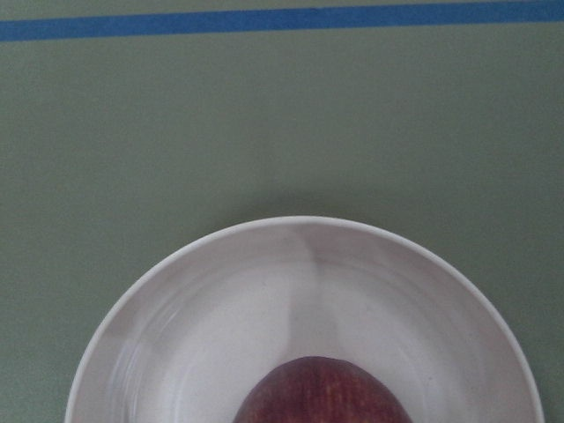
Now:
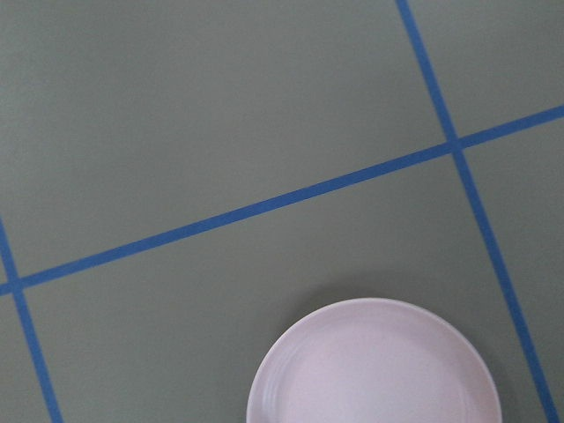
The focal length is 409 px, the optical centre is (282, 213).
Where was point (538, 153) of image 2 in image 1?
out of view
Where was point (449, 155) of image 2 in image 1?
out of view
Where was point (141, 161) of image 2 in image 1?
out of view
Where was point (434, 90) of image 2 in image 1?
out of view
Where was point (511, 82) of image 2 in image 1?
out of view
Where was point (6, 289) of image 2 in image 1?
out of view
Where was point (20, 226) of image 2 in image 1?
out of view
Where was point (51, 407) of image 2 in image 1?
out of view
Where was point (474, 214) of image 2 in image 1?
out of view
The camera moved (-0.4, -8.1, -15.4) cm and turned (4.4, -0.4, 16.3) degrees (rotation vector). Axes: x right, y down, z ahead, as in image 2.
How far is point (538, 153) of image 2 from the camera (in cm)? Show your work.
Match in image 1: out of view, so can't triangulate
Depth by eye ≈ 34.7 cm
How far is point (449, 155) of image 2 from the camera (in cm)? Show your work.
Match in image 1: out of view, so can't triangulate
Depth by eye ≈ 35.0 cm
